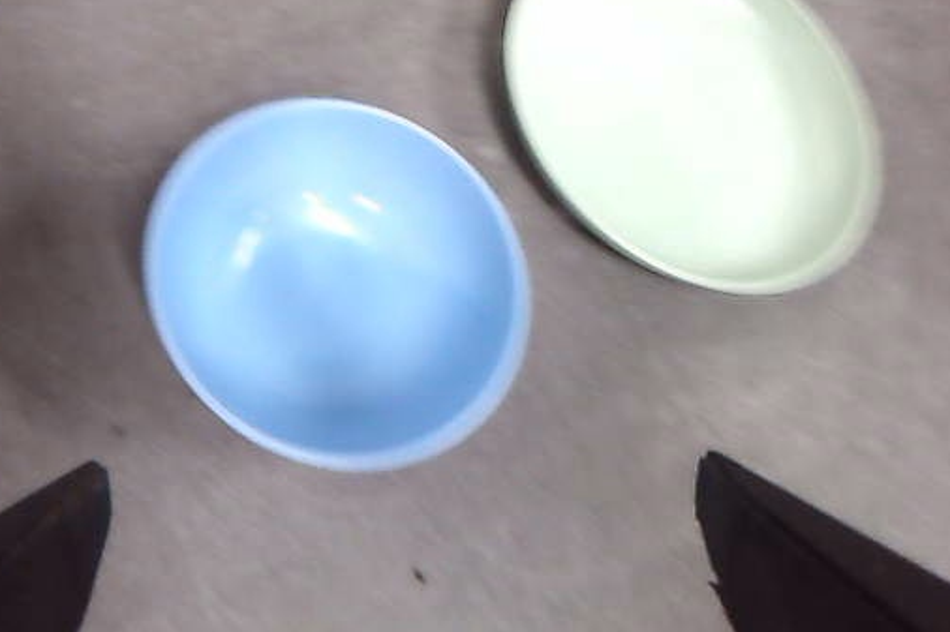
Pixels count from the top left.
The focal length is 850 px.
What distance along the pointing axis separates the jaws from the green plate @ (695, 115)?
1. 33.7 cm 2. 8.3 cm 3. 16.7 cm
1
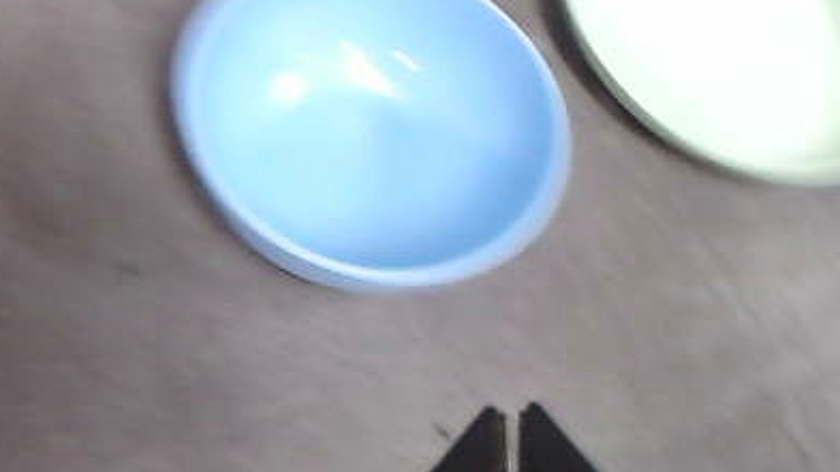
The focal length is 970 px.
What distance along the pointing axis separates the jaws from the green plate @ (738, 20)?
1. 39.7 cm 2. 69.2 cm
1
